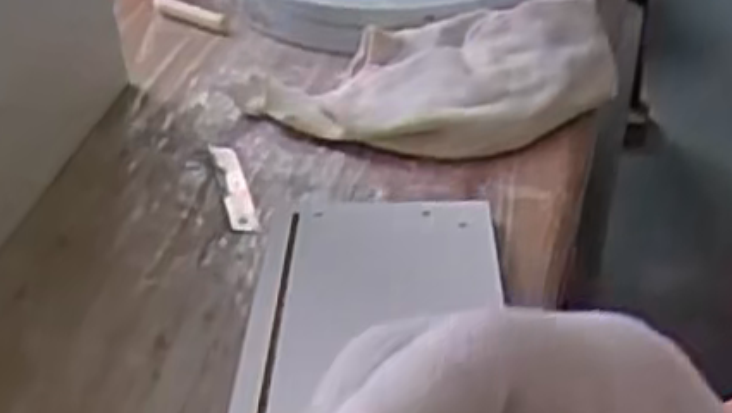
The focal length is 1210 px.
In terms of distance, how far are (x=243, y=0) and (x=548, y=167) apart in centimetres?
37.4

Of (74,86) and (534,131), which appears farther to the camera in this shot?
(74,86)

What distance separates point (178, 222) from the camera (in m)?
0.78

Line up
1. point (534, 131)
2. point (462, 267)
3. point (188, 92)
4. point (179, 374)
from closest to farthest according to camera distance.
point (179, 374) → point (462, 267) → point (534, 131) → point (188, 92)

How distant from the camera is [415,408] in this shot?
0.657 feet

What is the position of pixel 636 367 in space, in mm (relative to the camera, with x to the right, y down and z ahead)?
(53, 32, 236)

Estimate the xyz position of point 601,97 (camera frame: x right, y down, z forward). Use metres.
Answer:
(0.164, -0.076, 0.843)

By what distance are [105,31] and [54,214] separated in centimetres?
22.7

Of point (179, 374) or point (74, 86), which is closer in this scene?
point (179, 374)

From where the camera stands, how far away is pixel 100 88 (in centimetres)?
100.6

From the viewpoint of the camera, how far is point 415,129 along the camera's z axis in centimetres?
80.6

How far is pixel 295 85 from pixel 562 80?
0.20m

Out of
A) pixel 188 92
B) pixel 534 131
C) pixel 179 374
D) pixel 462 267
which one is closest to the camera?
pixel 179 374

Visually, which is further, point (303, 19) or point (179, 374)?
point (303, 19)

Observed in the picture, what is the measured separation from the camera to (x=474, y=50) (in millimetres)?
858

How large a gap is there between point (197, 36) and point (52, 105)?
0.13m

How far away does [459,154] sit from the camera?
813 millimetres

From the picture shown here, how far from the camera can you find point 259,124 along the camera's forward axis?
87.9 cm

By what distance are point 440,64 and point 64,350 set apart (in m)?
0.33

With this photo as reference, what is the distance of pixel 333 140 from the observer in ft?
2.77

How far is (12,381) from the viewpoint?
64.9cm

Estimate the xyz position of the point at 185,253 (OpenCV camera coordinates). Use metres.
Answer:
(-0.112, 0.029, 0.750)

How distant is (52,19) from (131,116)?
9.5 centimetres
